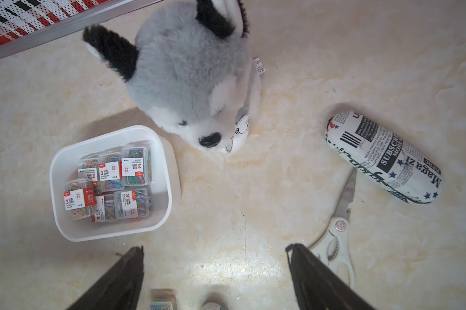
From the camera's viewpoint, is the gripper to the left of the white storage box at 77,230?

No

How should the gripper move laterally to back off from the plush dog at 187,71: to the right or to the left?

right

Does the plush dog at 187,71 lie farther from the camera than the white storage box at 77,230, or closer to it?

closer

To land on the white storage box at 77,230, should the plush dog at 187,71 move up or down on screen?

down

